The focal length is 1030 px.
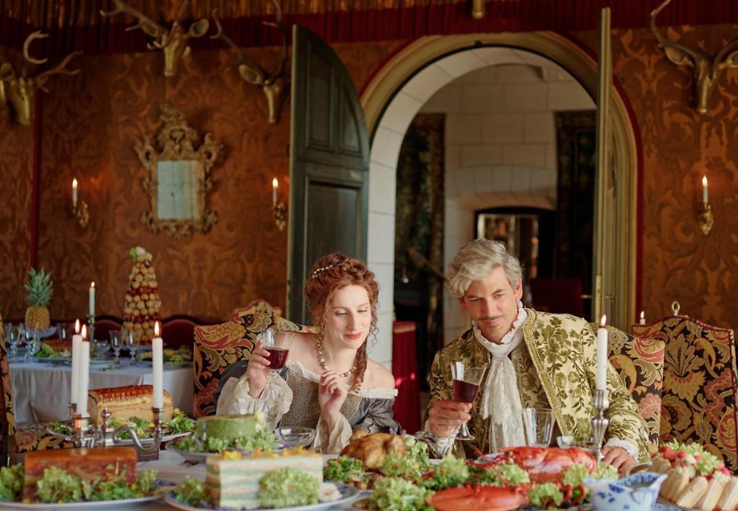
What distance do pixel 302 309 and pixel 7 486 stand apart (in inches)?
173

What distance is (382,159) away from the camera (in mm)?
7593

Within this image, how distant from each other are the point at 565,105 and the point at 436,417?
8.78 m

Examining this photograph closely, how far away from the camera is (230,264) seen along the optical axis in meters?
7.50

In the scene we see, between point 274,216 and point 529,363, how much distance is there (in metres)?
4.51

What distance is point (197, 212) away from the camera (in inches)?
297

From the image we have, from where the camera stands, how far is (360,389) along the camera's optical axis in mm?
3008

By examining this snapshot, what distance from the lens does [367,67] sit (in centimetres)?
722

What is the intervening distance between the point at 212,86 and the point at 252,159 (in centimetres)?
64

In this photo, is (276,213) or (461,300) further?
(276,213)

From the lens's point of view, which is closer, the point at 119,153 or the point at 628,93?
the point at 628,93

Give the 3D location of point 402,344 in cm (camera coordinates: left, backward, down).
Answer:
(-25, -769, 66)

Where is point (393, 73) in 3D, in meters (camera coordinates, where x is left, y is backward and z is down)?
(-0.17, -7.14, -1.26)

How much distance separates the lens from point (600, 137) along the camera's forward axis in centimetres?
569

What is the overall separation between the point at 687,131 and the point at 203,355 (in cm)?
396

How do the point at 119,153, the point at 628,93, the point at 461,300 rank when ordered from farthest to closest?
the point at 119,153, the point at 628,93, the point at 461,300

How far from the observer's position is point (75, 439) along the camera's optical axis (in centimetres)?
230

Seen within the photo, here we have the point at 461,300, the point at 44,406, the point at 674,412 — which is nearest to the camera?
the point at 461,300

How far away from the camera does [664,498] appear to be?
1.98 metres

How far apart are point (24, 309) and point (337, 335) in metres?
5.40

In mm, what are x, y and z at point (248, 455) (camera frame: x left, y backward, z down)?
(228, -1952, 380)

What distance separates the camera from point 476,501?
73.7 inches
